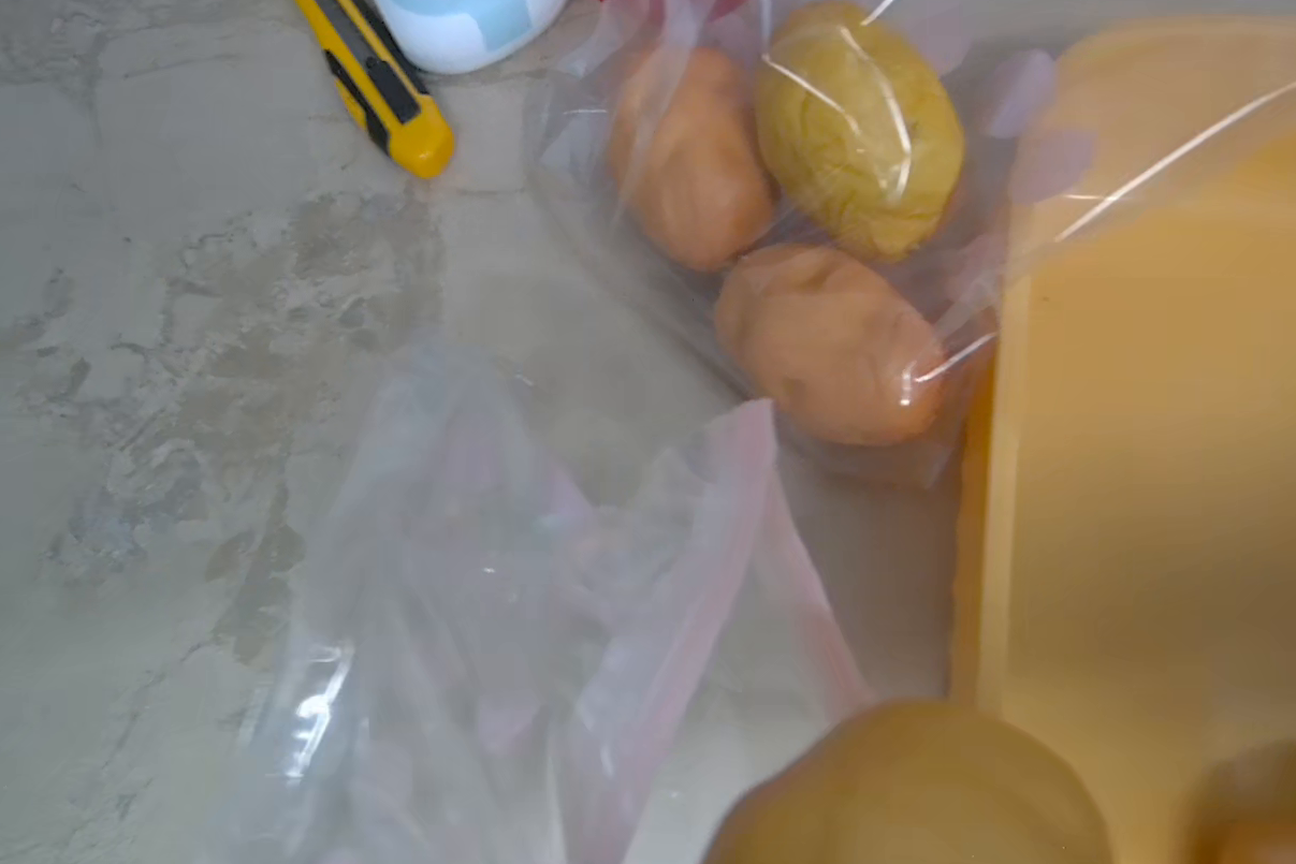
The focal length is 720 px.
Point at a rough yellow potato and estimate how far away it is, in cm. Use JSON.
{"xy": [857, 119], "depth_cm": 23.9}
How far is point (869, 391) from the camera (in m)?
0.251
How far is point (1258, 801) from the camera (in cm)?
26.6
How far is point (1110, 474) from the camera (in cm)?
29.2
